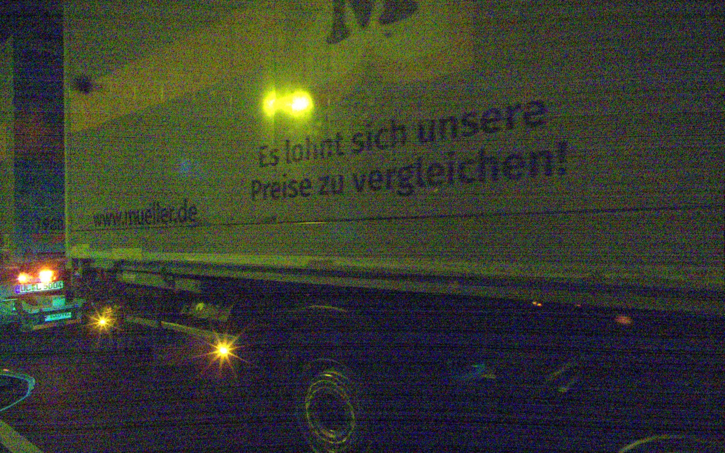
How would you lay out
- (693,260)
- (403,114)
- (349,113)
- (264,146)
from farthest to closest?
1. (264,146)
2. (349,113)
3. (403,114)
4. (693,260)

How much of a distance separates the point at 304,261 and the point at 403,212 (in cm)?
66

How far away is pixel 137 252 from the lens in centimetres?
308

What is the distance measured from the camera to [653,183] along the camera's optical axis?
1.22m

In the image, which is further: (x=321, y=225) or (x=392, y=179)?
(x=321, y=225)

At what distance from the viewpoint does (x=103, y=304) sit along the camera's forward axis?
5162mm

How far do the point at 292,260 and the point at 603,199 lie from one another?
1.50 m

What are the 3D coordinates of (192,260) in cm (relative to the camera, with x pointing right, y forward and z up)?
(-117, 254, -18)

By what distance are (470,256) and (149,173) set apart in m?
2.66

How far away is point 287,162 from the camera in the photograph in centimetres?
208

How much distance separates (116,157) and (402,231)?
2896 mm

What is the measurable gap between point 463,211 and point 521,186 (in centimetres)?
24

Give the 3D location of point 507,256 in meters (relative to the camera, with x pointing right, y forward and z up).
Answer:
(0.56, 1.44, -0.09)

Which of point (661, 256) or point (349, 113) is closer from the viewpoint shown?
point (661, 256)

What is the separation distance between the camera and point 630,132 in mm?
1230

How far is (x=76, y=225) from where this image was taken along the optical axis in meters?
3.58

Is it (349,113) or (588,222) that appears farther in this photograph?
(349,113)

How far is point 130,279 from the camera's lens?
10.5 ft

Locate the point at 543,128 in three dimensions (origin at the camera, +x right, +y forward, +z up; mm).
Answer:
(794, 1634, 442)

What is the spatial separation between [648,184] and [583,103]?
1.11 feet

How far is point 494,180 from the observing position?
1.51 m

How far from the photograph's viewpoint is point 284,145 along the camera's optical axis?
2047 millimetres

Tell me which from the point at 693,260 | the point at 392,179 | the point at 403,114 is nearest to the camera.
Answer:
the point at 693,260
